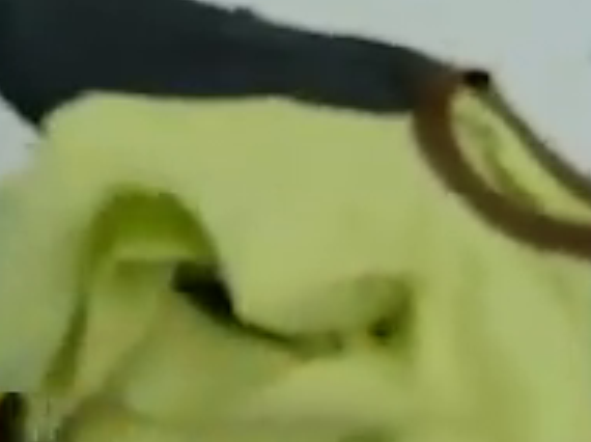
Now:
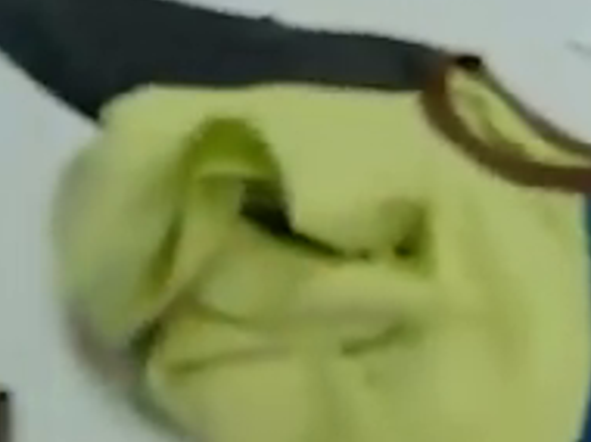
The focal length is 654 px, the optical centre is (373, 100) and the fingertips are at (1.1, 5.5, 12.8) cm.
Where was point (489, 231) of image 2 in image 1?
[488, 305]
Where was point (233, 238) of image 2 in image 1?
[163, 323]
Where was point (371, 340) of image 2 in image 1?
out of view
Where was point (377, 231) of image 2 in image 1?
[348, 312]
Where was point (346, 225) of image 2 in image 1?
[307, 310]
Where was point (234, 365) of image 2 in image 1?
out of view
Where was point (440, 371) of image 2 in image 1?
out of view
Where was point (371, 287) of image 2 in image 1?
[332, 394]
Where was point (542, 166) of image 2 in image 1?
[556, 222]
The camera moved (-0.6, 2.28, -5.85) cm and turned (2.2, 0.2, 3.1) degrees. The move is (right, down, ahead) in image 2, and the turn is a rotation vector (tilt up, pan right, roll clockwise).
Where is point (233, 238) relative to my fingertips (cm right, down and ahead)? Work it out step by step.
Same point in image 1: (163, 323)
Lens distortion: too large to triangulate
Estimated depth ~ 22.5 cm
Right of the camera ~ -5.0 cm
Down from the camera ~ 4.9 cm
Offset = (right, down, depth) - fingertips = (-5.0, 4.9, 22.5) - (1.1, 5.5, 12.8) = (-6.1, -0.6, 9.7) cm
Between the fingers? no
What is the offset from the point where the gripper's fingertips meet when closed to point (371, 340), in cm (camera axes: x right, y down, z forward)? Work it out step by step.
Same point in image 1: out of view, so can't triangulate
Estimated depth ~ 22.7 cm
Right of the camera ~ 0.0 cm
Down from the camera ~ 8.8 cm
Offset = (right, down, depth) - fingertips = (0.0, 8.8, 22.7) - (1.1, 5.5, 12.8) = (-1.1, 3.3, 9.9) cm
Between the fingers? no
